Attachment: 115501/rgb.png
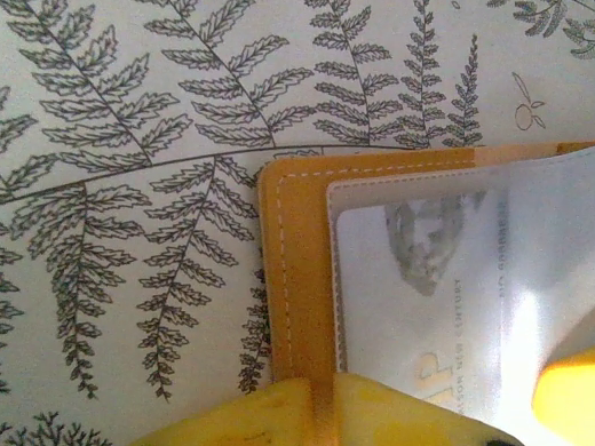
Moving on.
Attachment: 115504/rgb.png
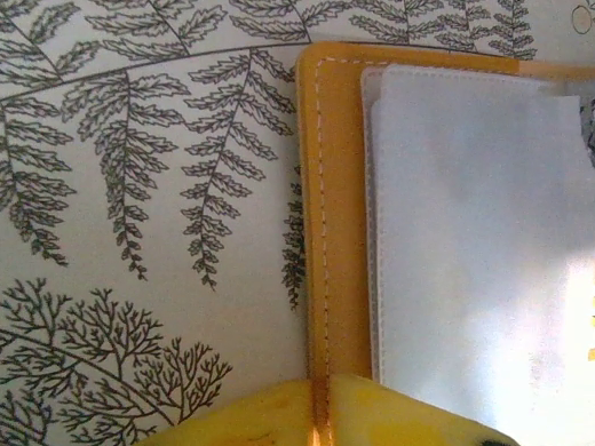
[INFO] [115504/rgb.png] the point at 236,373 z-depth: 0.087 metres.
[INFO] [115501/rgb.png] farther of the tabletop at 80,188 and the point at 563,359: The point at 563,359.
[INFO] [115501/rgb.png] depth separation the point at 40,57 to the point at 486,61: 0.053 metres.
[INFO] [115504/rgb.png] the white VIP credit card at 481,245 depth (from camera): 0.097 metres.
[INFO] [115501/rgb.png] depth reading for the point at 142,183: 0.078 metres.
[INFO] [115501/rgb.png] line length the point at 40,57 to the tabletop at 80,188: 0.021 metres.
